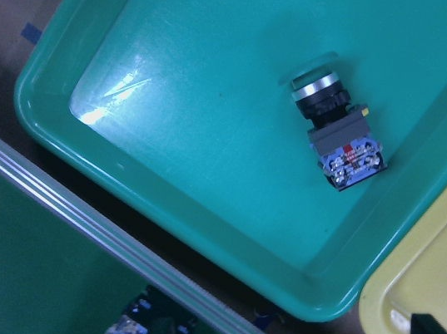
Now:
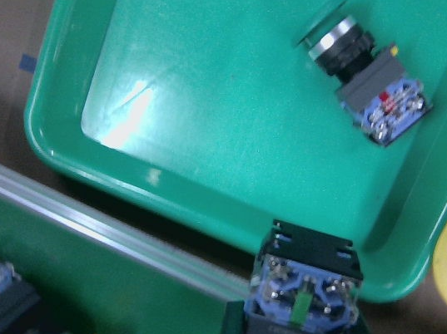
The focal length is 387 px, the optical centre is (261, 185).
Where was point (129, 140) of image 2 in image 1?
[111, 128]
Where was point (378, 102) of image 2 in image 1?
[341, 152]
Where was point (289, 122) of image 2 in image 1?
[262, 147]
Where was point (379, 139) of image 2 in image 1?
[336, 183]
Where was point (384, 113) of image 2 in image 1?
[344, 163]
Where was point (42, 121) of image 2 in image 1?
[31, 92]
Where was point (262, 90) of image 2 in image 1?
[245, 113]
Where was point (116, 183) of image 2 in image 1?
[89, 164]
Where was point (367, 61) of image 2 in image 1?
[341, 114]
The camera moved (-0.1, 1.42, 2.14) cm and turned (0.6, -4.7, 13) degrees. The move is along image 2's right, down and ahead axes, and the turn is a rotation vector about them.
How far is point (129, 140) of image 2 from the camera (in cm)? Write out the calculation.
Match in image 1: (111, 128)
Lens distortion: small
With the camera's turn undone = (111, 128) rotated by (-0.6, 4.7, -13) degrees = (138, 164)
Parallax in y = 164 - 140 = 24 px
Pixels from centre = 164 - 185 = -21 px
Depth = (focal length × move down - pixels from centre × move ahead) / parallax = (387 × 1.42 - (-21) × 2.14) / 24 = (549.54 - (-44.94)) / 24 = 594.48 / 24 = 24.8 cm
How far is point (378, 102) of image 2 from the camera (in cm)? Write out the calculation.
Match in image 1: (341, 152)
Lens distortion: small
With the camera's turn undone = (341, 152) rotated by (-0.6, 4.7, -13) degrees = (365, 134)
Parallax in y = 134 - 102 = 32 px
Pixels from centre = 134 - 185 = -51 px
Depth = (focal length × move down - pixels from centre × move ahead) / parallax = (387 × 1.42 - (-51) × 2.14) / 32 = (549.54 - (-109.14)) / 32 = 658.68 / 32 = 20.6 cm
